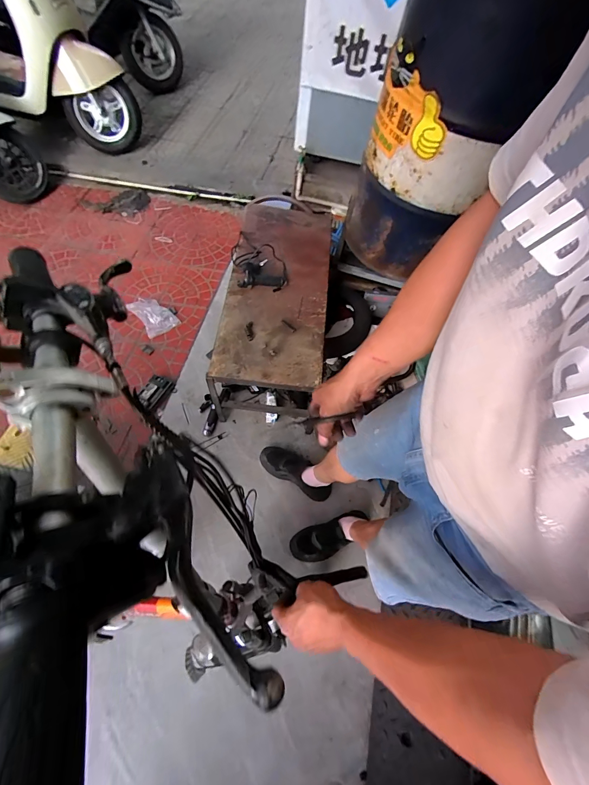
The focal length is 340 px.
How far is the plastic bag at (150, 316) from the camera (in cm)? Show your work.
Edges: (140, 298), (166, 333)
Actual size ≈ 19.7 cm
Size in the image = √((166 - 140)² + (333 - 298)²) = 44 px
Depth = focal length · actual size / size in the image = 340 · 19.7 / 44 = 152.2 cm
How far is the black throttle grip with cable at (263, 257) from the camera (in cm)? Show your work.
Edges: (242, 231), (242, 288)
Actual size ≈ 20.2 cm
Size in the image = 288 - 231 = 57 px
Depth = focal length · actual size / size in the image = 340 · 20.2 / 57 = 120.5 cm
